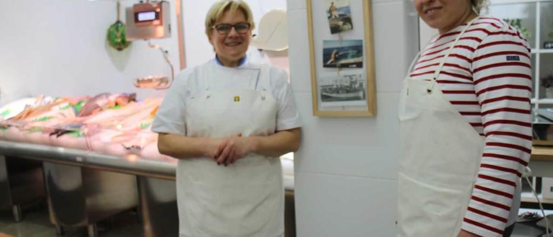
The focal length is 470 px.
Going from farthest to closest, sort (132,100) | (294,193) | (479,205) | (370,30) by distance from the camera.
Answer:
(132,100) → (294,193) → (370,30) → (479,205)

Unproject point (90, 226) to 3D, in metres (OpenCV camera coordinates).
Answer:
(-1.48, 0.86, 3.78)

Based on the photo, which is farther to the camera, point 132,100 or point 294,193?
point 132,100

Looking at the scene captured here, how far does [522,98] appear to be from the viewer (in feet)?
3.51

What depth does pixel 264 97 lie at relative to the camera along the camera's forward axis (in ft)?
6.27

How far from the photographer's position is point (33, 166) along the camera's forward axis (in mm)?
4488

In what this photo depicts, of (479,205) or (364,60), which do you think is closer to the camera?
(479,205)

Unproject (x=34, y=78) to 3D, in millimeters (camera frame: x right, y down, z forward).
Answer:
(-2313, -382, 4543)

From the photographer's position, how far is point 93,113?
3.94m

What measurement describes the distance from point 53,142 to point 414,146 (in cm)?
315

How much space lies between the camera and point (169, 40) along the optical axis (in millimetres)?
4734

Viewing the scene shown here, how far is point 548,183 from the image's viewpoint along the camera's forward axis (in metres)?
2.37

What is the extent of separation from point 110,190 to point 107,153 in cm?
47

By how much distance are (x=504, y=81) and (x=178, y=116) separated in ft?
4.09

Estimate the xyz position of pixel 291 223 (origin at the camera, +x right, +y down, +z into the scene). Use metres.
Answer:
(0.08, 0.56, 2.54)

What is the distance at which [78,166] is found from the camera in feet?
11.5

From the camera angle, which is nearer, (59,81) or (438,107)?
(438,107)

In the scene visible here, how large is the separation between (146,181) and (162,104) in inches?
56.6

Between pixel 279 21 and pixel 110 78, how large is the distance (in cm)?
307

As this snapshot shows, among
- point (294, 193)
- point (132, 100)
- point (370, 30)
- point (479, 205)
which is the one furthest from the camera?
point (132, 100)

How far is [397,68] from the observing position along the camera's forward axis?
1803 mm

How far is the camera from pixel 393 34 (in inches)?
70.6

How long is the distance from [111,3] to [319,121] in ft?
12.1
